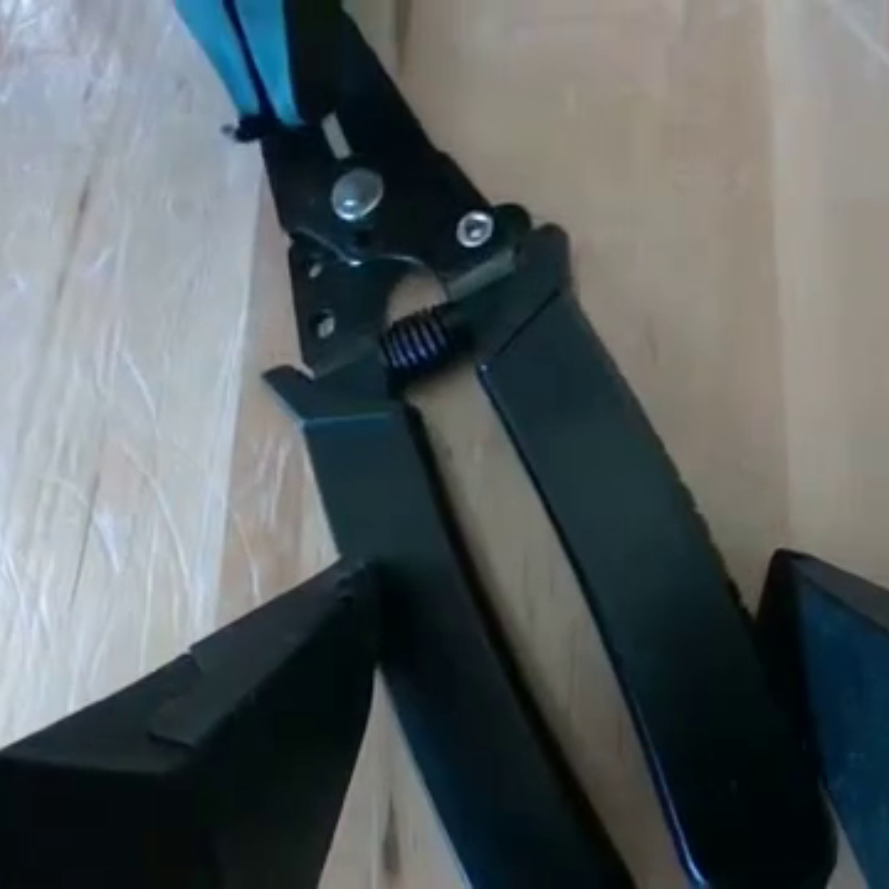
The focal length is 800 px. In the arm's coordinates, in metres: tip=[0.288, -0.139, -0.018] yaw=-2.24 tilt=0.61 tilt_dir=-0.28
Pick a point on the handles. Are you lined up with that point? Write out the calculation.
Handles: at (559, 495)
Where the gripper would land if lowered straight down: (590, 590)
Offset right in the picture ≈ -0.001 m
Offset up in the picture ≈ 0.011 m
Picture right, in the arm's axes = (cos(yaw), sin(yaw)) = (cos(-2.24), sin(-2.24)) = (-0.620, -0.784)
Picture up, in the arm's axes = (-sin(yaw), cos(yaw)) = (0.784, -0.620)
Move = offset right × picture right + offset up × picture up = -0.001 × (-0.620, -0.784) + 0.011 × (0.784, -0.620) = (0.009, -0.006) m
Goal = tip + move = (0.288, -0.139) + (0.009, -0.006) = (0.297, -0.145) m
Distance to move = √(0.009² + (-0.006)²) = 0.011 m
Lined up (within 0.02 m)? 0.011 < 0.02, so yes
